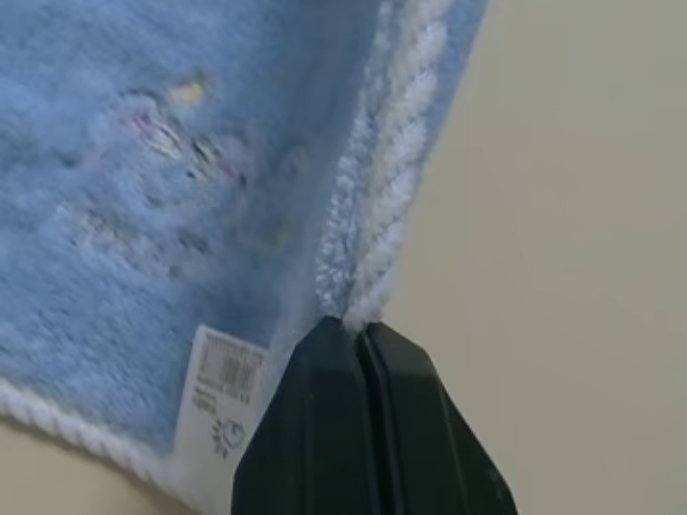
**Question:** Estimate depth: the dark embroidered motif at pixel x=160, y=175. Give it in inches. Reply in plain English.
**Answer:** Seen from the camera, the dark embroidered motif at pixel x=160, y=175 lies at a depth of 7.2 in.

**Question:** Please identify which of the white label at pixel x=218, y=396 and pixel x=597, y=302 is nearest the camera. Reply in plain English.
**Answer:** Of the white label at pixel x=218, y=396 and pixel x=597, y=302, the one in front from the camera's view is the white label at pixel x=218, y=396.

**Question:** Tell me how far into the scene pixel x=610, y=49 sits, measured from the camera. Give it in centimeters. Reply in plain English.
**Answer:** Pixel x=610, y=49 is at a depth of 20.4 cm.

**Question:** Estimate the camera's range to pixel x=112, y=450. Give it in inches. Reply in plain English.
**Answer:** The z-distance from the camera to pixel x=112, y=450 is 6.7 in.

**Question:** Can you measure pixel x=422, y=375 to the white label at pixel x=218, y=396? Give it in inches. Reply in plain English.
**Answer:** In the real scene, pixel x=422, y=375 and the white label at pixel x=218, y=396 are separated by 3.2 in, point to point.

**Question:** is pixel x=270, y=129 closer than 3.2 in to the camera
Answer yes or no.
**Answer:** no

